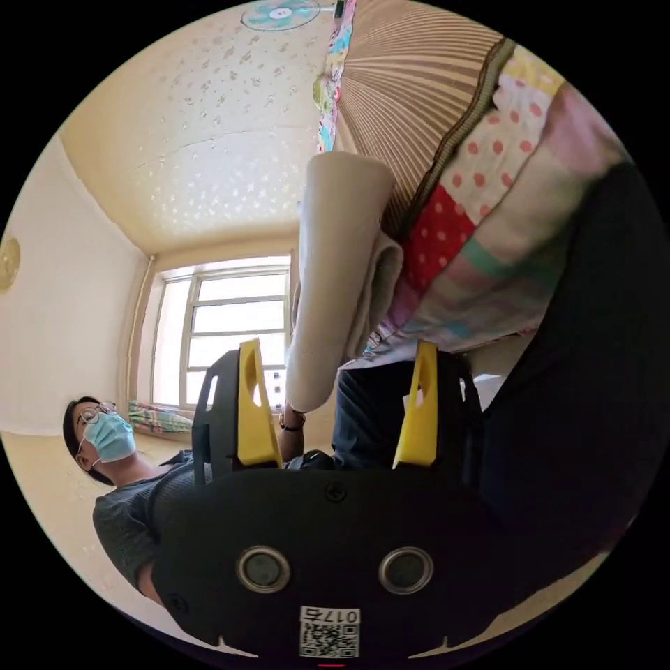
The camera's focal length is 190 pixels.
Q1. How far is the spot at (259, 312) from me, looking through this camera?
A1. Estimated at 202 centimetres.

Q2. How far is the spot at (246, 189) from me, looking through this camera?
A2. Estimated at 130 centimetres.

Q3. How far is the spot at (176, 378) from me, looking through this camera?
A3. Estimated at 183 centimetres.

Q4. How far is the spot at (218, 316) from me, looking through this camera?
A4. Estimated at 200 centimetres.

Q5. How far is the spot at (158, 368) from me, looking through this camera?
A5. Estimated at 184 centimetres.

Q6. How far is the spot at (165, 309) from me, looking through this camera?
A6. Estimated at 200 centimetres.

